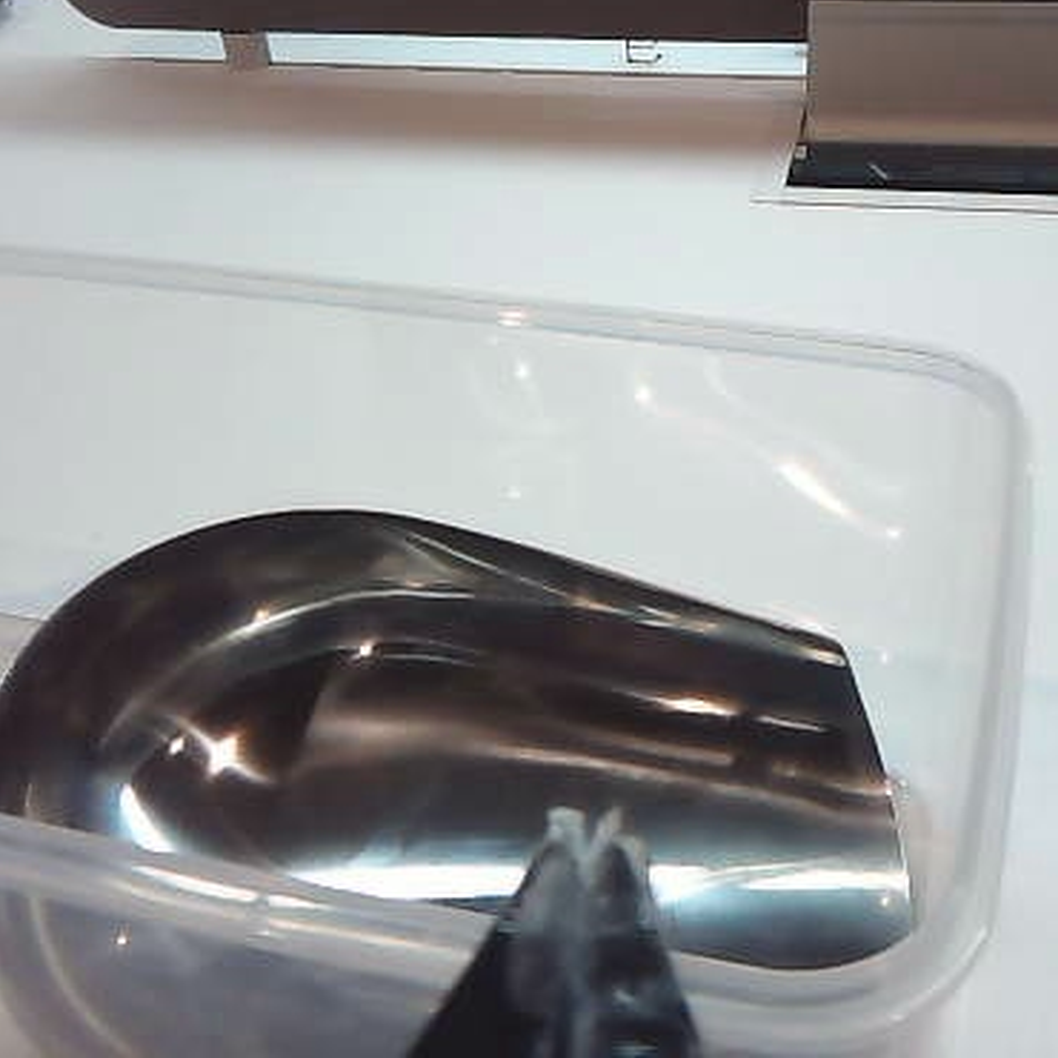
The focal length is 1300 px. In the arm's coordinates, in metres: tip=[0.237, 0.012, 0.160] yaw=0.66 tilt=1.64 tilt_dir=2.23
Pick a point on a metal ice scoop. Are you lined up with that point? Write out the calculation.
Metal ice scoop: pixel (456, 730)
Spot straight below the gripper: below the picture
Offset right in the picture: about -0.049 m
Offset up in the picture: about 0.124 m
Picture right, in the arm's axes = (cos(yaw), sin(yaw)) = (cos(0.66), sin(0.66)) = (0.790, 0.613)
Picture up, in the arm's axes = (-sin(yaw), cos(yaw)) = (-0.613, 0.790)
Move = offset right * picture right + offset up * picture up = -0.049 * (0.790, 0.613) + 0.124 * (-0.613, 0.790) = (-0.115, 0.068) m
New position = tip + move = (0.237, 0.012) + (-0.115, 0.068) = (0.122, 0.080) m
Distance to move = sqrt((-0.115)^2 + 0.068^2) = 0.134 m
Lined up (within 0.02 m)? 0.134 >= 0.02, so no
